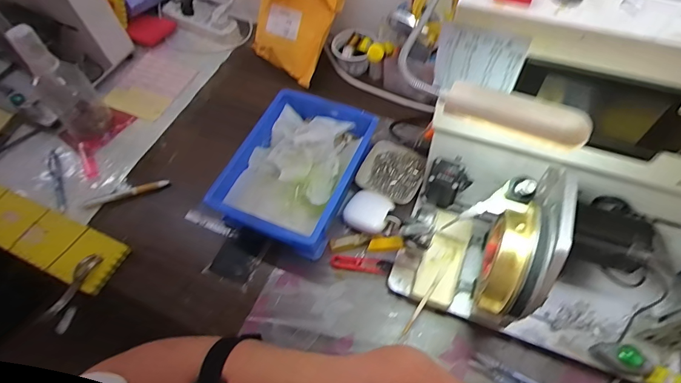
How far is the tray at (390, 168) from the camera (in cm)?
63.8
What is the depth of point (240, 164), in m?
0.587
